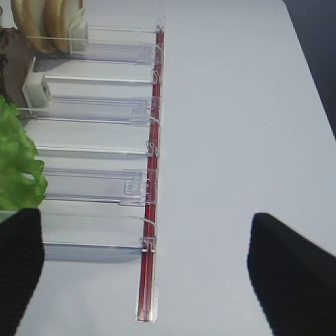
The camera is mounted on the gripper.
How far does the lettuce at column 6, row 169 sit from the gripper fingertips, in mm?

191mm, roughly.

